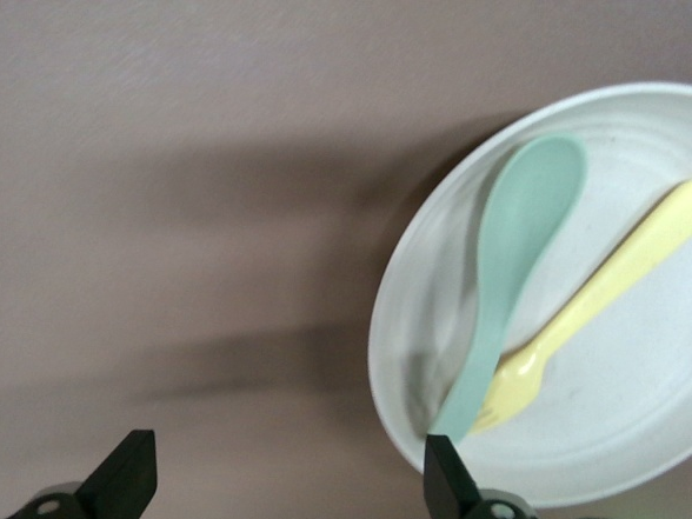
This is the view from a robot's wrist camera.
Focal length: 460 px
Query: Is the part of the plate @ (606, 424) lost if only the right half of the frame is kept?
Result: no
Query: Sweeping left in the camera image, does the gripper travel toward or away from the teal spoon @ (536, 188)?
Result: away from
